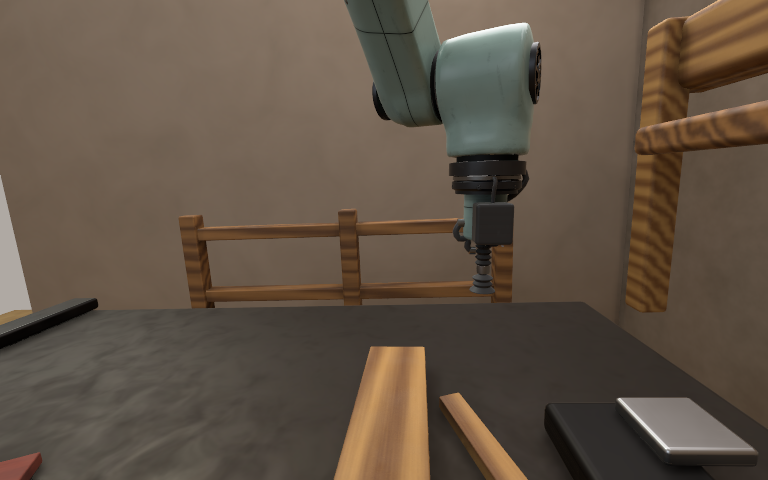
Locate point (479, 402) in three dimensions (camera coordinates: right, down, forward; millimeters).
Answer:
(131, 224, 472)

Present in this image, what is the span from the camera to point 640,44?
164.2cm

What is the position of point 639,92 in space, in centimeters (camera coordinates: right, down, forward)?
(124.0, -71.6, 166.4)

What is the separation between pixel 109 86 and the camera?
1.831m

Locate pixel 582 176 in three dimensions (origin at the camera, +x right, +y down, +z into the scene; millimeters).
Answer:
(1021, -327, 1764)

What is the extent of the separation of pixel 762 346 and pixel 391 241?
1459 millimetres

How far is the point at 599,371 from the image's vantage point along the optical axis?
53.2 centimetres

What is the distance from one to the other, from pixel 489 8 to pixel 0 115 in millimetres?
2675

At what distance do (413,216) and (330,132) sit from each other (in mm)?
624

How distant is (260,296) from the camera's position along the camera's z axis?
4.098 feet

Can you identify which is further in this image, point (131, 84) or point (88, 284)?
point (88, 284)

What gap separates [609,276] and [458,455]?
72.80 inches

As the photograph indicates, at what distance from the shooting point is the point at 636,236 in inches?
40.48

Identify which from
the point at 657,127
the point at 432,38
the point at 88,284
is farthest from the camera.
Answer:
the point at 88,284

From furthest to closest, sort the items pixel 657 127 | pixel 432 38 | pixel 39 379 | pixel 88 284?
pixel 88 284 → pixel 657 127 → pixel 39 379 → pixel 432 38

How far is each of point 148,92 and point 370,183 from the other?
127.5cm

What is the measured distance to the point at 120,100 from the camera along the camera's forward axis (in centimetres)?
184.0

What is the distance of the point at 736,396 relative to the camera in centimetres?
121.5

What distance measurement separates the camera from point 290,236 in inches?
47.34

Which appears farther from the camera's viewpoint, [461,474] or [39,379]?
[39,379]

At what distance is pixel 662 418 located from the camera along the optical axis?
34.6cm

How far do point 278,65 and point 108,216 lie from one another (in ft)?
4.264
